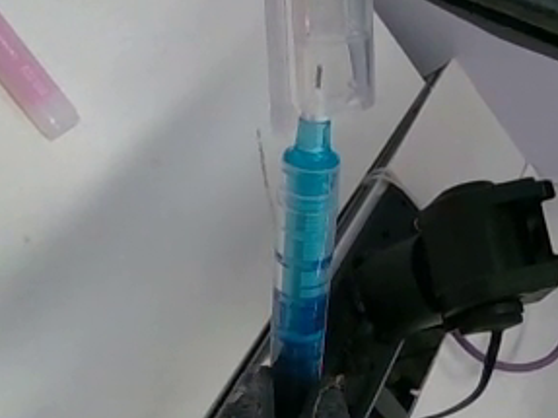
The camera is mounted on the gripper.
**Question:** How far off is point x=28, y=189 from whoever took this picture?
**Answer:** 411 millimeters.

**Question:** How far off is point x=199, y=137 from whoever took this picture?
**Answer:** 503 millimeters.

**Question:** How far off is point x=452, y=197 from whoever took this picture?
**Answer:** 450 millimeters.

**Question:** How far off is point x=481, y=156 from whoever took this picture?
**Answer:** 717 millimeters.

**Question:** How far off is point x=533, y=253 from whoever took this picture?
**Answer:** 432 millimeters.

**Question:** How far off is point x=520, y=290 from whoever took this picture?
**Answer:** 426 millimeters.

